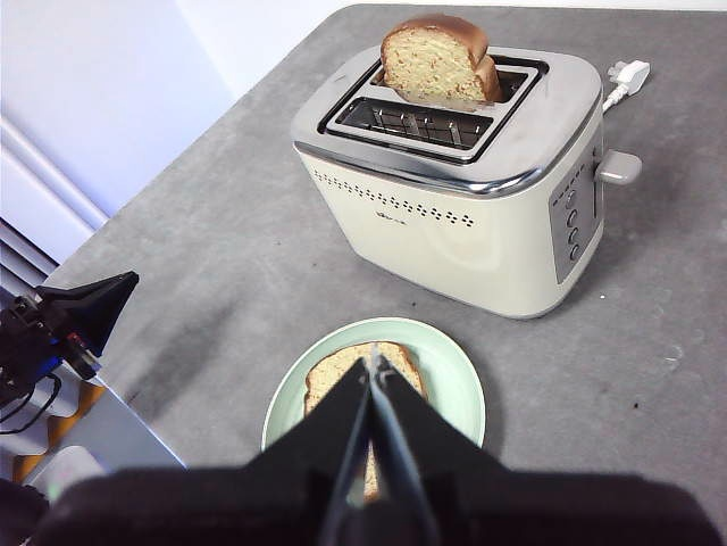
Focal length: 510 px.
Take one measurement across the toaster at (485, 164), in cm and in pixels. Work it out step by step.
Physical size ≈ 28.3 cm
Opposite edges: (324, 84), (602, 223)
Apparent size = √((602 − 324)² + (223 − 84)²) = 311 px
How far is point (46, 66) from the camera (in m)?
1.232
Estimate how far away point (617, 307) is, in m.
0.451
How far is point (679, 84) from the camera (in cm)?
58.7
